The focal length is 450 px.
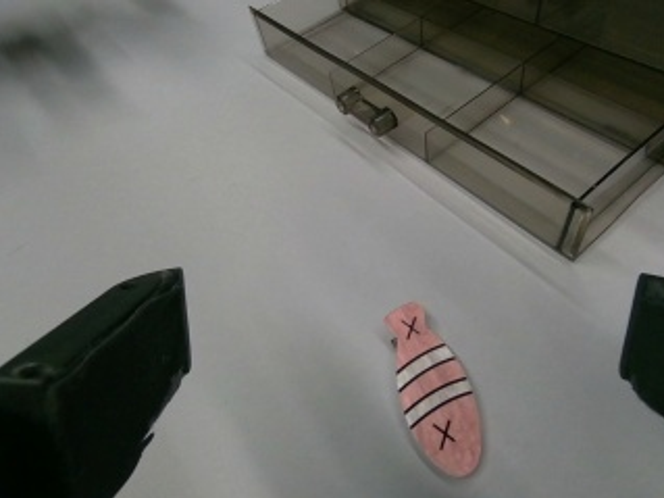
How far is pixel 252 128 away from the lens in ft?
0.83

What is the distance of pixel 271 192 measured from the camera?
22.0 centimetres

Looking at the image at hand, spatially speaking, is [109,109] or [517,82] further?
[109,109]

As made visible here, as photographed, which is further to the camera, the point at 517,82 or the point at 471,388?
the point at 517,82

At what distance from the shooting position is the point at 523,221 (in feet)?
0.58

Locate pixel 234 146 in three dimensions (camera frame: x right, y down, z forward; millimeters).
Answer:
(-52, -55, 246)

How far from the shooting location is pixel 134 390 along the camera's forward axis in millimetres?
71

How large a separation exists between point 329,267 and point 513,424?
0.293 feet

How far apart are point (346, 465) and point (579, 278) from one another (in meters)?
0.11

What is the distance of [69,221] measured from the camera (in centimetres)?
23.3

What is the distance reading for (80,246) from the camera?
22.1 centimetres

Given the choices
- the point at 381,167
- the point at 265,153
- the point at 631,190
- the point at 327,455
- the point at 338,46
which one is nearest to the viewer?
the point at 327,455

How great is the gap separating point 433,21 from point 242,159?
0.13m

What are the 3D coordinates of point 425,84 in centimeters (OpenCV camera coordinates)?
(5.2, -9.1, 24.8)

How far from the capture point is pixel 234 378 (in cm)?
16.6

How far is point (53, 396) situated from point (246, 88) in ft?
0.82

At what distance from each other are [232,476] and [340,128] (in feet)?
0.56

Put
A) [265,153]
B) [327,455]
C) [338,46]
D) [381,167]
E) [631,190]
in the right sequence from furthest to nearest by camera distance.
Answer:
[338,46], [265,153], [381,167], [631,190], [327,455]

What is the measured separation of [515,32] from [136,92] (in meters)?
0.23

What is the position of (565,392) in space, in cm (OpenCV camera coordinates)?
(7.6, 4.7, 14.2)

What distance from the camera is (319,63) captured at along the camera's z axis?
0.787 feet

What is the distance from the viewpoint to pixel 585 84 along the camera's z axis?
206 mm

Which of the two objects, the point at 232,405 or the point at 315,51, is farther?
the point at 315,51
